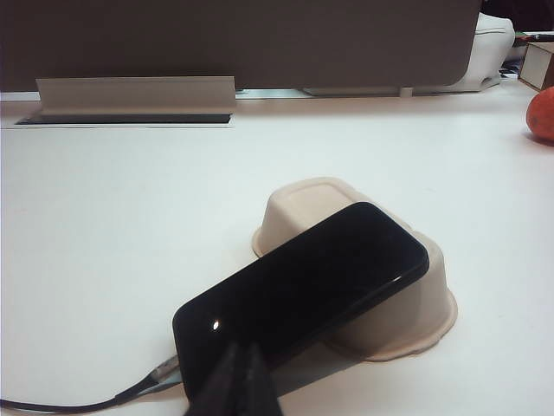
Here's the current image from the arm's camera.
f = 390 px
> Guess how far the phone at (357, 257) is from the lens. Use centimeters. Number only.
25.2
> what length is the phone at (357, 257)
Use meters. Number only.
0.162
